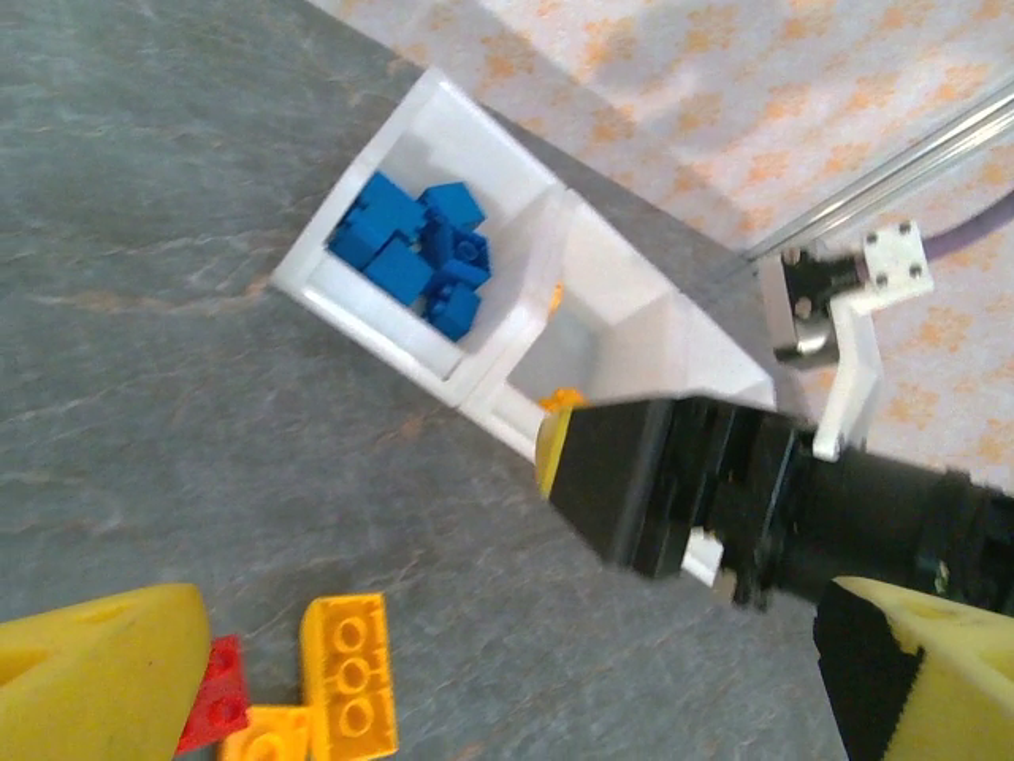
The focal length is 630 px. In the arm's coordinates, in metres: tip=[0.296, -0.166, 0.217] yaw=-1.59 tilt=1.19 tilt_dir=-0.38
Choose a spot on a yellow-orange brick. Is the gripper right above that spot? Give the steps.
Yellow-orange brick: at (350, 666)
Spot straight below the gripper: (141, 722)
Error right in the image ≈ 0.071 m
Error up in the image ≈ 0.024 m
Image right, in the arm's axes = (cos(yaw), sin(yaw)) = (cos(-1.59), sin(-1.59)) = (-0.019, -1.000)
Image up, in the arm's axes = (-sin(yaw), cos(yaw)) = (1.000, -0.019)
Move = error right × image right + error up × image up = 0.071 × (-0.019, -1.000) + 0.024 × (1.000, -0.019) = (0.023, -0.071) m
Goal = tip + move = (0.296, -0.166) + (0.023, -0.071) = (0.319, -0.237) m
Distance to move = √(0.023² + (-0.071)²) = 0.075 m
Lined up (within 0.02 m)? 0.075 ≥ 0.02, so no
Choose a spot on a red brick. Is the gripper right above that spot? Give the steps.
Red brick: at (214, 698)
Spot straight below the gripper: (141, 722)
Error right in the image ≈ 0.011 m
Error up in the image ≈ 0.005 m
Image right, in the arm's axes = (cos(yaw), sin(yaw)) = (cos(-1.59), sin(-1.59)) = (-0.019, -1.000)
Image up, in the arm's axes = (-sin(yaw), cos(yaw)) = (1.000, -0.019)
Move = error right × image right + error up × image up = 0.011 × (-0.019, -1.000) + 0.005 × (1.000, -0.019) = (0.005, -0.011) m
Goal = tip + move = (0.296, -0.166) + (0.005, -0.011) = (0.301, -0.177) m
Distance to move = √(0.005² + (-0.011)²) = 0.012 m
Lined up (within 0.02 m)? 0.012 < 0.02, so yes
